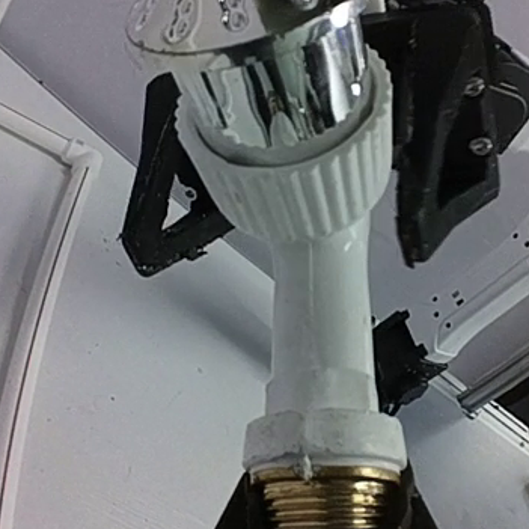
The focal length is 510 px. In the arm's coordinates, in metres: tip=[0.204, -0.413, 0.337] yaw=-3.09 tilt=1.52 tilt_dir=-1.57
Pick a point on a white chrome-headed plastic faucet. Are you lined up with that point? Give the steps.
White chrome-headed plastic faucet: pixel (311, 312)
Where the gripper would land if lowered vertically: below the picture
Error right in the picture ≈ -0.022 m
Error up in the picture ≈ 0.019 m
Picture right, in the arm's axes = (cos(yaw), sin(yaw)) = (cos(-3.09), sin(-3.09)) = (-0.999, -0.052)
Picture up, in the arm's axes = (-sin(yaw), cos(yaw)) = (0.052, -0.999)
Move = error right × picture right + error up × picture up = -0.022 × (-0.999, -0.052) + 0.019 × (0.052, -0.999) = (0.023, -0.018) m
Goal = tip + move = (0.204, -0.413) + (0.023, -0.018) = (0.227, -0.431) m
Length of the move = √(0.023² + (-0.018)²) = 0.029 m
Lined up (within 0.02 m)? 0.029 ≥ 0.02, so no
